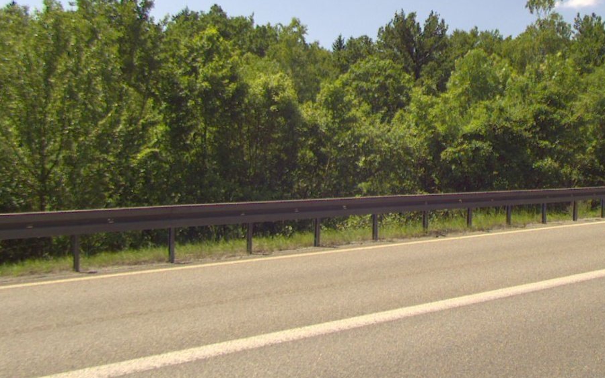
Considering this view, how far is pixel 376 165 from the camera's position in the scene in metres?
21.1

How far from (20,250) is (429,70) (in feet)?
134

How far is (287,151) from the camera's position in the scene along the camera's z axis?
879 inches

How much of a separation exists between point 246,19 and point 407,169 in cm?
3327

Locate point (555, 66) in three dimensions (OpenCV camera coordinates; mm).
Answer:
(10242, -4738, 26036)

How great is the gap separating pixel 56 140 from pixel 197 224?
7525mm

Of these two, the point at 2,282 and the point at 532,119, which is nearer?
the point at 2,282

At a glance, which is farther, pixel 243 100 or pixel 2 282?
pixel 243 100

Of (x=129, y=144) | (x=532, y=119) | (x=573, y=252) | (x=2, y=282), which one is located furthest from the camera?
(x=532, y=119)

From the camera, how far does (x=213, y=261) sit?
9538 millimetres

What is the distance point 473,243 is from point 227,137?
37.4 ft

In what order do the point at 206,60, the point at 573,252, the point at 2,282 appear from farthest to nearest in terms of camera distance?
the point at 206,60, the point at 573,252, the point at 2,282

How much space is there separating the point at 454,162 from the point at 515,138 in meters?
2.52

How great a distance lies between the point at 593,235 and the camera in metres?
12.4

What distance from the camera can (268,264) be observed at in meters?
9.23

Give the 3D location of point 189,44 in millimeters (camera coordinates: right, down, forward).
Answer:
(-3473, -4353, 21075)

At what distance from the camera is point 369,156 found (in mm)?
20712

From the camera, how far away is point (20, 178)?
15.8m

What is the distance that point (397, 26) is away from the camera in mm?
54281

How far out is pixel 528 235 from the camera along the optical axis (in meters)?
12.3

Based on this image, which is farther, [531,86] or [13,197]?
[531,86]

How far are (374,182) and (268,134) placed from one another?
4074 millimetres

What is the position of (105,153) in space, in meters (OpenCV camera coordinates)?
(-4.49, -0.81, 15.88)
